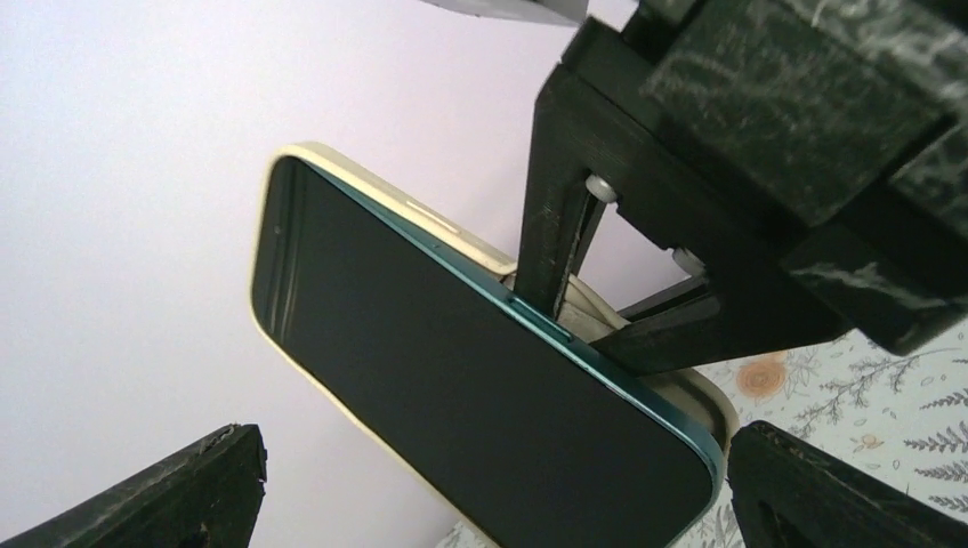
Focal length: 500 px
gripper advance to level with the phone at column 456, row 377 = 39 mm
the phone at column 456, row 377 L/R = left
